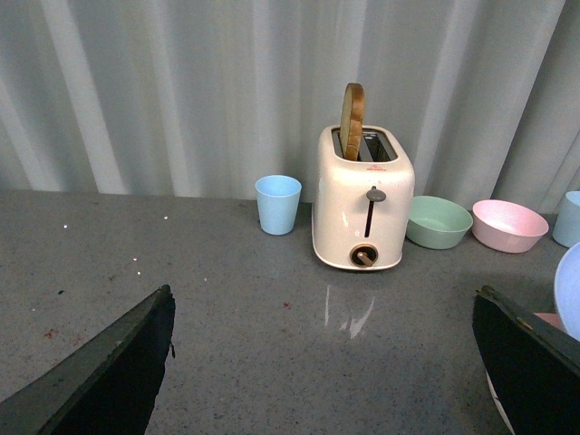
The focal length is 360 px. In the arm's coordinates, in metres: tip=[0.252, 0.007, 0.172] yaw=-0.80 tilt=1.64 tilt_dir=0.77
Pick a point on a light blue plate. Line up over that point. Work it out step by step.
Light blue plate: pixel (566, 283)
Going straight down, the gripper lands: below the picture
Error right in the picture ≈ 0.266 m
Error up in the picture ≈ 0.204 m
Picture right, in the arm's axes = (cos(yaw), sin(yaw)) = (cos(-0.80), sin(-0.80)) = (0.697, -0.717)
Picture up, in the arm's axes = (-sin(yaw), cos(yaw)) = (0.717, 0.697)
Move = error right × picture right + error up × picture up = 0.266 × (0.697, -0.717) + 0.204 × (0.717, 0.697) = (0.332, -0.049) m
Goal = tip + move = (0.252, 0.007) + (0.332, -0.049) = (0.584, -0.042) m
Length of the move = √(0.332² + (-0.049)²) = 0.336 m
Lined up before the move (within 0.02 m)? 0.336 ≥ 0.02, so no
